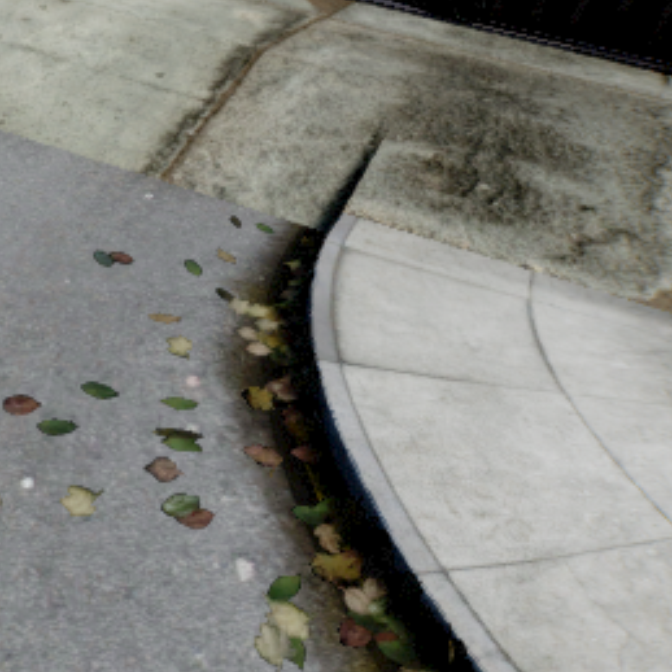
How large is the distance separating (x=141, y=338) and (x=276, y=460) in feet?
4.08

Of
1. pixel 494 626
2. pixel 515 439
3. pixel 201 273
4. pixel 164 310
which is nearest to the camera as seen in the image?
pixel 494 626

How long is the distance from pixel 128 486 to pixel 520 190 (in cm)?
468

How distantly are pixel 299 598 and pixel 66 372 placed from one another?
6.07 feet

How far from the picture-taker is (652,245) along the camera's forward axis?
23.2 ft

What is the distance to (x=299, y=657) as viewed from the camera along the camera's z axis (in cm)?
330

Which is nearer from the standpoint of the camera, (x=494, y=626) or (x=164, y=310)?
(x=494, y=626)

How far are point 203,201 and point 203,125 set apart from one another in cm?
109

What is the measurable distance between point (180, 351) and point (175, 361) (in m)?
0.10

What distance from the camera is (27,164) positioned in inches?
260

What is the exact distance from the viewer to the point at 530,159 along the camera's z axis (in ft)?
25.3

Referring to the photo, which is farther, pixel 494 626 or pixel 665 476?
pixel 665 476

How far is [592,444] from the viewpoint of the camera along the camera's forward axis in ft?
15.7

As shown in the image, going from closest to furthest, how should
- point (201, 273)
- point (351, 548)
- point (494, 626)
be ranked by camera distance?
1. point (494, 626)
2. point (351, 548)
3. point (201, 273)

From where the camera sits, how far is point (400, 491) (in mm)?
4027

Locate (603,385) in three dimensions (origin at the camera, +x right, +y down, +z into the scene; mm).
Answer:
(1538, 306, 5356)

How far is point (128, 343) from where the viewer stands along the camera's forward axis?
482 cm

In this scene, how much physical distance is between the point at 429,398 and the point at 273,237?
2300mm

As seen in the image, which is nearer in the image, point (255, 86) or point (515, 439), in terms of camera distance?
point (515, 439)

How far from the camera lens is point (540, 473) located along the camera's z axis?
444 centimetres

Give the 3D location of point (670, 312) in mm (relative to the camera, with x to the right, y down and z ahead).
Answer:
(2303, -153, 6483)

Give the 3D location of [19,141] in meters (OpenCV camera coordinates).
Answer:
(-2.80, -1.72, 6.98)

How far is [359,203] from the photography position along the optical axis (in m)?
6.83
